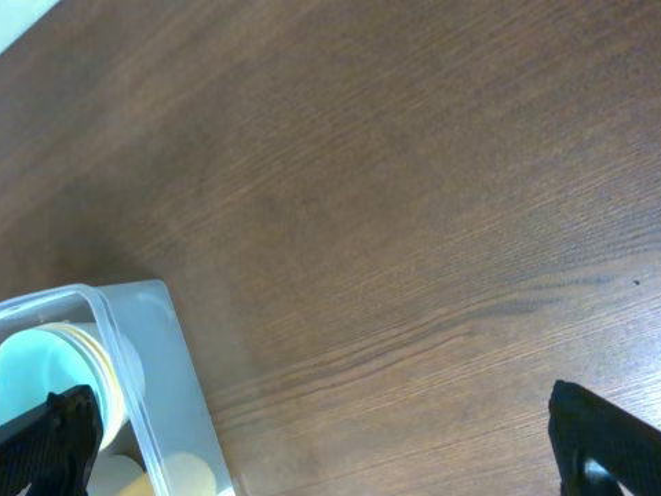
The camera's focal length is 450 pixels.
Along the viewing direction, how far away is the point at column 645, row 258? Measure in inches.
about 11.8 in
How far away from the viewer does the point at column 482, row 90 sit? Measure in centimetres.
about 31.7 cm
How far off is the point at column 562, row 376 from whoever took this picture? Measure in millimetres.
about 321 mm
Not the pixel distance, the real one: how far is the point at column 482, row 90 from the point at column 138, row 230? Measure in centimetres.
about 31.0 cm
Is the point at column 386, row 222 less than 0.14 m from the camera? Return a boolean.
false
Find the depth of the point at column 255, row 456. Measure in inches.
about 15.4 in
